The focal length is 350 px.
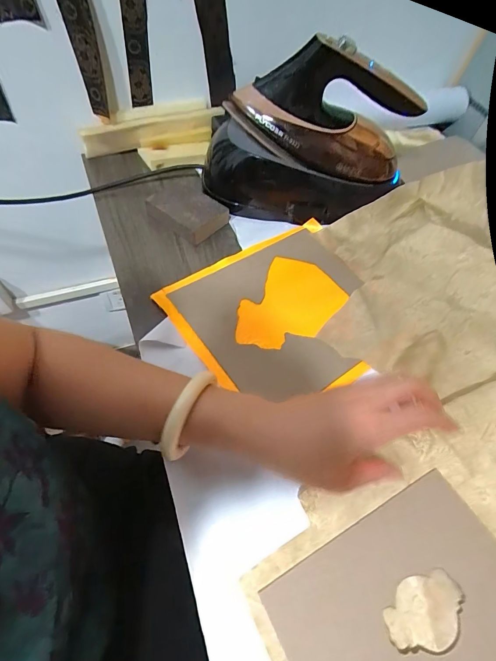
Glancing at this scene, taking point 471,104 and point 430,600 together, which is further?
point 471,104

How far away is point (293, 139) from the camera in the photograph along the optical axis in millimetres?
466

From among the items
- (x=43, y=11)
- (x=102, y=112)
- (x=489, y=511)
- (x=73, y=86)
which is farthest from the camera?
(x=102, y=112)

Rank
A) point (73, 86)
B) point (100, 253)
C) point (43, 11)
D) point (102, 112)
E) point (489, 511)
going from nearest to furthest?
1. point (489, 511)
2. point (43, 11)
3. point (73, 86)
4. point (102, 112)
5. point (100, 253)

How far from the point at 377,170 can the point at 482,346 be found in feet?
0.96

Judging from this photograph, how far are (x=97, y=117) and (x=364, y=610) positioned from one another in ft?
2.15

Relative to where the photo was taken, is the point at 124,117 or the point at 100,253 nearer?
the point at 124,117

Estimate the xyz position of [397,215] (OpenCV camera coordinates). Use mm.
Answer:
(230, -177, 537)

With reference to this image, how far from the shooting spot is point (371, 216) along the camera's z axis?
1.706 feet

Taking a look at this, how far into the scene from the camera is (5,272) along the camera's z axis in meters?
0.70

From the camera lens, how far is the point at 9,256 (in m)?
0.68

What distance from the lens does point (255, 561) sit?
290mm

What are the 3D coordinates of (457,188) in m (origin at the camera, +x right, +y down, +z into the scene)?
(0.316, -0.214, 0.527)

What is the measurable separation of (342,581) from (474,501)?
15.1 cm

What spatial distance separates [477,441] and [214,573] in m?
0.27

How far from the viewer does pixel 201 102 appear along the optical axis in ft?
1.86

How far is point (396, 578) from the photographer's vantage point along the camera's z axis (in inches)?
11.41

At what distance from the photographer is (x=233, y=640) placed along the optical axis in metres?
0.26

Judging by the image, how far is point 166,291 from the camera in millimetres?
431

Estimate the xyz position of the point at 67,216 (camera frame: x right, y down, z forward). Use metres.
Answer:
(-0.319, -0.202, 0.618)

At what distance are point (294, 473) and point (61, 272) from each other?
686 millimetres

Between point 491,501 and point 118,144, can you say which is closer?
point 491,501

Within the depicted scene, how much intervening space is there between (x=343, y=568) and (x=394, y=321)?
282 millimetres
